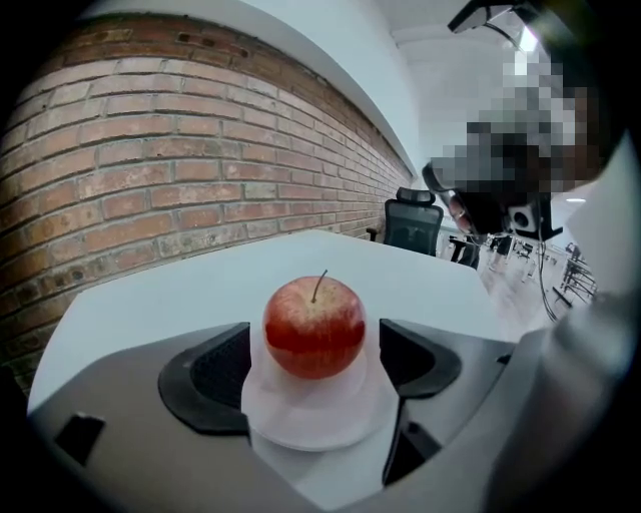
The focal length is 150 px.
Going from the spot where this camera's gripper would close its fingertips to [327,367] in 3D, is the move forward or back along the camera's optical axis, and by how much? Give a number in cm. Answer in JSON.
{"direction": "back", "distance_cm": 3.3}

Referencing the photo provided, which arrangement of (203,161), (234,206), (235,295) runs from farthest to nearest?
(234,206), (203,161), (235,295)

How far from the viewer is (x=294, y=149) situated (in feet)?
1.542

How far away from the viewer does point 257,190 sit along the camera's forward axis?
416mm

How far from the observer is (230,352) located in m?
0.074

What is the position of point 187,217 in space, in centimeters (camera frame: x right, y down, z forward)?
(-31.4, -8.8, 29.0)

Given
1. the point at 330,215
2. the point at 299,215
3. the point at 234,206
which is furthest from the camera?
the point at 330,215

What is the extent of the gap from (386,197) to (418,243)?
1.869ft

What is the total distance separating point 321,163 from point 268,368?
68.2cm

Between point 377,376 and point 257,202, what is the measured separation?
478mm

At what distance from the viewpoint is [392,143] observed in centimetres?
109.1

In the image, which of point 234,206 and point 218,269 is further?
point 234,206

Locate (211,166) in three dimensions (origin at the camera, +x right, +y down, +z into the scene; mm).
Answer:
(-267, -219, 299)

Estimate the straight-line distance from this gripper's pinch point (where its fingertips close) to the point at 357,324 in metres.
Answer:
0.022

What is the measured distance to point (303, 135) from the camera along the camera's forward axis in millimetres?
479

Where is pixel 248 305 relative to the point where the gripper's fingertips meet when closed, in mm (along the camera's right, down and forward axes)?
(-106, 17, 85)

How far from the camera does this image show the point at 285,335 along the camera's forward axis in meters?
0.075

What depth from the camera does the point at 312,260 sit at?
34.2cm

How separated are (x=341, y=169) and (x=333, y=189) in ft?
0.420

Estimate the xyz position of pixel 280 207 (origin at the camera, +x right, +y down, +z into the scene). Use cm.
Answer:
(-13.0, -16.0, 49.6)

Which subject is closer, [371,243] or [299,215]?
[371,243]

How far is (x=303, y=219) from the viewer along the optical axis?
59.4 centimetres

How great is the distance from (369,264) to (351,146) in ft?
2.422

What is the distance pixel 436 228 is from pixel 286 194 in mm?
1182

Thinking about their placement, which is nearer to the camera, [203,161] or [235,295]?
[235,295]

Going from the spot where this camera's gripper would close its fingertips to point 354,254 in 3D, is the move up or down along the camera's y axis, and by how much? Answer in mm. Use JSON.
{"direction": "up", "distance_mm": 52}

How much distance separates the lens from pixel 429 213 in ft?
3.543
